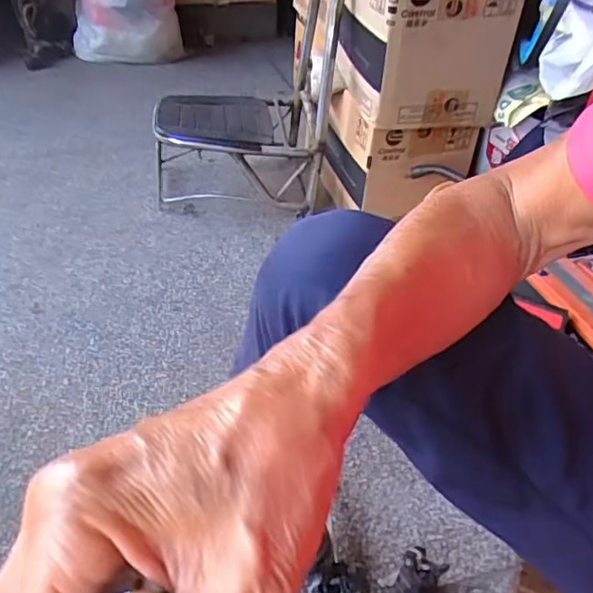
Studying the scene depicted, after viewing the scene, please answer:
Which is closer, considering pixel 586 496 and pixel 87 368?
pixel 586 496

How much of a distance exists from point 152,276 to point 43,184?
38.1cm

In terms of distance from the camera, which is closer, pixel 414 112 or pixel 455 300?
pixel 455 300

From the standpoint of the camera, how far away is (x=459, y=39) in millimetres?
865

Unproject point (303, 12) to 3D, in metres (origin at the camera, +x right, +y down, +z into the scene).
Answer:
(0.016, -0.679, 1.373)

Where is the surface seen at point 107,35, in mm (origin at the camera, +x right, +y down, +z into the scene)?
(-523, -720, 1569)

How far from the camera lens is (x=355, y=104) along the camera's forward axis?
3.282 feet

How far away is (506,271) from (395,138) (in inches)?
28.99

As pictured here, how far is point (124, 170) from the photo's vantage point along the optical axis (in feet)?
4.197

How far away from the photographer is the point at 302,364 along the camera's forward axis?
18.1cm

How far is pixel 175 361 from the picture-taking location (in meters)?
0.864

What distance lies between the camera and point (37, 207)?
1.120 meters

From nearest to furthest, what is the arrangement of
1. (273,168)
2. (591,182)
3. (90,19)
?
(591,182) → (273,168) → (90,19)

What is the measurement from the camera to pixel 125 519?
140 mm

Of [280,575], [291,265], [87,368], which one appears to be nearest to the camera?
[280,575]

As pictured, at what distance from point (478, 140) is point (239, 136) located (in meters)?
0.435

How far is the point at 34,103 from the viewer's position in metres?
1.391

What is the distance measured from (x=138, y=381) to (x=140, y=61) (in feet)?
3.973

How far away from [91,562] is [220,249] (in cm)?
96.2

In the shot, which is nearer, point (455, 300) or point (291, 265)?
point (455, 300)

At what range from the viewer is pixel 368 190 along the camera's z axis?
3.445 feet

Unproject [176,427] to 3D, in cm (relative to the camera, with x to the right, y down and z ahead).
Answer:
(-3.3, 3.6, 15.8)

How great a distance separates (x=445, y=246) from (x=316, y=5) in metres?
1.027
